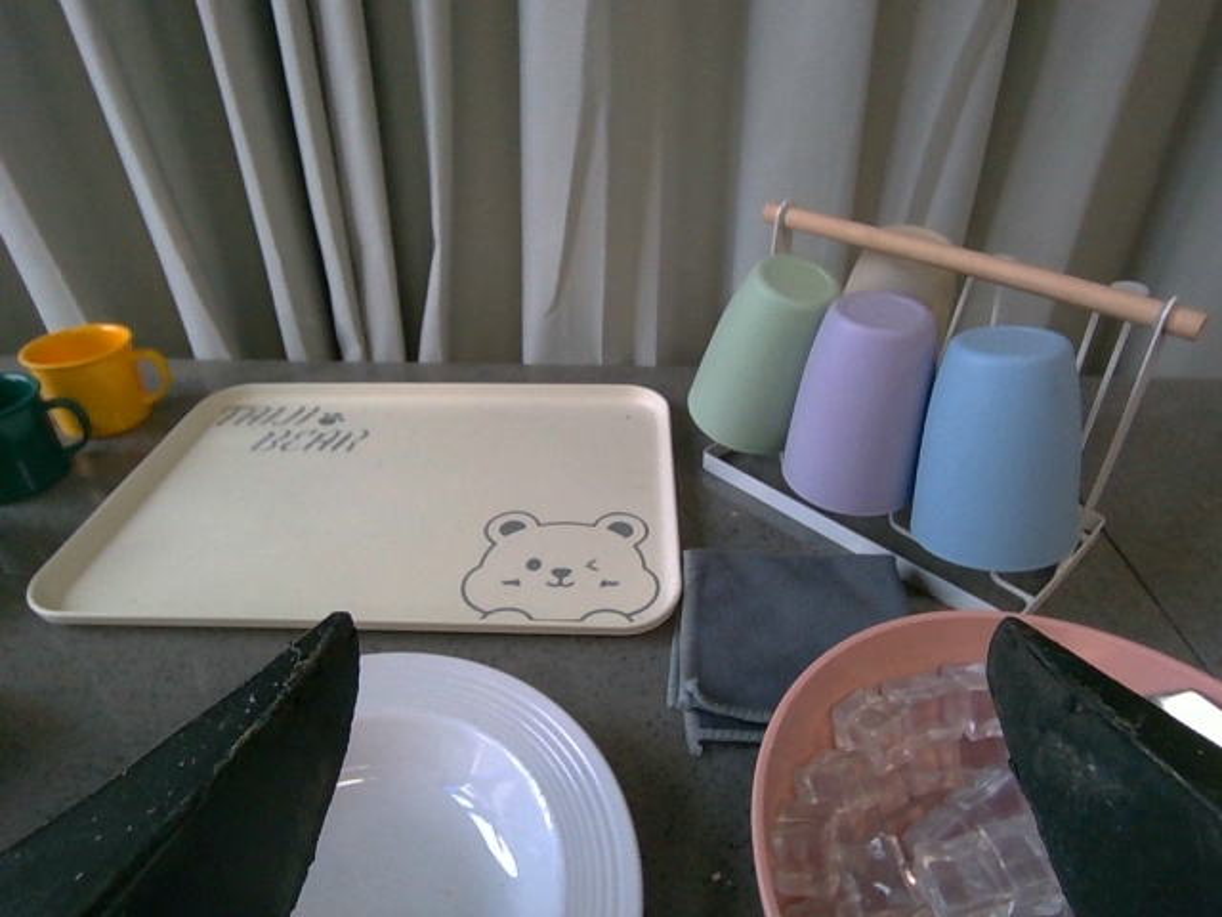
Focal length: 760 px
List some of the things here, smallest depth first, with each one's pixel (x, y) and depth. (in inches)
1. pink bowl: [800, 728]; 10.6 in
2. white plate: [463, 788]; 12.7 in
3. blue cup: [997, 482]; 13.8 in
4. white cup rack: [1070, 295]; 14.8 in
5. purple cup: [854, 436]; 15.3 in
6. dark gray cloth: [749, 625]; 15.6 in
7. green cup: [745, 384]; 17.5 in
8. beige cup: [934, 287]; 17.8 in
9. cream bear tray: [453, 507]; 20.1 in
10. dark green mug: [33, 457]; 20.6 in
11. yellow mug: [96, 365]; 22.2 in

